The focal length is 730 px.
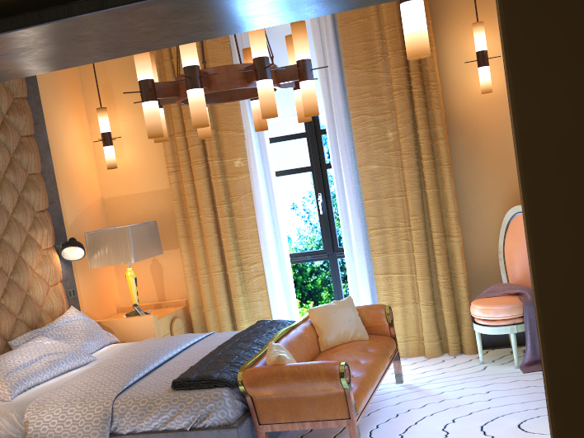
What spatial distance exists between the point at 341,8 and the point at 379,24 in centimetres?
365

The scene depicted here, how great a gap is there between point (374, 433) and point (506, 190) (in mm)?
2388

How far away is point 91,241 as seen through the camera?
241 inches

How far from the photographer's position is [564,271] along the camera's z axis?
114 centimetres

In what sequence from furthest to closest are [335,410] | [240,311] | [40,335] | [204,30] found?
1. [240,311]
2. [40,335]
3. [335,410]
4. [204,30]

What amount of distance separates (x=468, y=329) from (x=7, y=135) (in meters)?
3.80

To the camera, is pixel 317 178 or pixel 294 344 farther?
pixel 317 178

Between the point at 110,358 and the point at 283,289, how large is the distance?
1808 mm

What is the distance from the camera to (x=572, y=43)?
110cm

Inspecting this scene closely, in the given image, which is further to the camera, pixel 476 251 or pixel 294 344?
pixel 476 251

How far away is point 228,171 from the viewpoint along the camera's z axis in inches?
247

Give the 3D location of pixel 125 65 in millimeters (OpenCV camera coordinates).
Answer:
(-1460, -1351, 6626)

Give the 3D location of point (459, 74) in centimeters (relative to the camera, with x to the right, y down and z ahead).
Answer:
(133, -115, 579)

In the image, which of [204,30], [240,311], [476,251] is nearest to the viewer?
[204,30]

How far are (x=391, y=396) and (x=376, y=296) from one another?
47.4 inches

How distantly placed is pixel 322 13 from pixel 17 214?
393cm

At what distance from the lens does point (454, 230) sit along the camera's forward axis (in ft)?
18.7

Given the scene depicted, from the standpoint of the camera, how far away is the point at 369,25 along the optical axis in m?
5.81

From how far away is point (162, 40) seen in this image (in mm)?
2397

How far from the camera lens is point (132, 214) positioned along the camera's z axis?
6.75 metres

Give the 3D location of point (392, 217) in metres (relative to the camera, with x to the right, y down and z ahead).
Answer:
(0.82, -0.01, 5.91)

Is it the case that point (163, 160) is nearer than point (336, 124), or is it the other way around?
point (336, 124)

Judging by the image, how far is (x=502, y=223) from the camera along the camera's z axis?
5.70 meters
